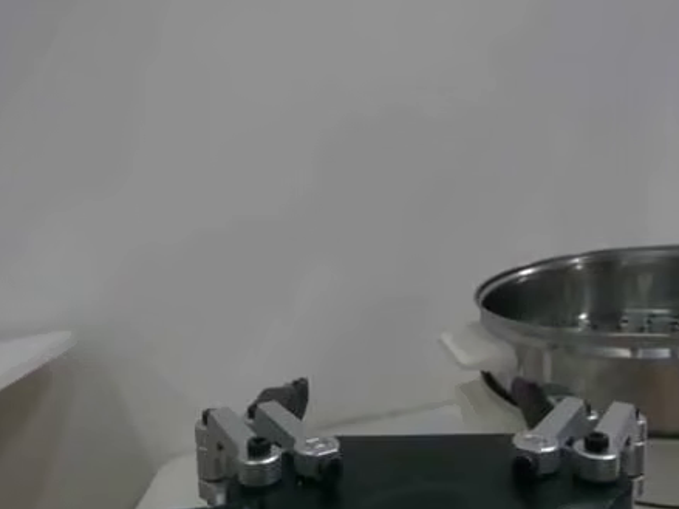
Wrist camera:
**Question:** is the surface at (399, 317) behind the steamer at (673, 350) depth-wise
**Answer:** Yes

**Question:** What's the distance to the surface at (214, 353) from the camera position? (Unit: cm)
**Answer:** 72.2

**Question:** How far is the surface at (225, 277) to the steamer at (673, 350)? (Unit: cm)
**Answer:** 54.4

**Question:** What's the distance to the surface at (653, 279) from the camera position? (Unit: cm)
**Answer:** 51.0

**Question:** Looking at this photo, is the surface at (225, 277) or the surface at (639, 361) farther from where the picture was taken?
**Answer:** surface at (225, 277)

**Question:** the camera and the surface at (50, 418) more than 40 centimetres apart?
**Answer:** Yes

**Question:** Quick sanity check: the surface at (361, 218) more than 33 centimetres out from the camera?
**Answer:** Yes

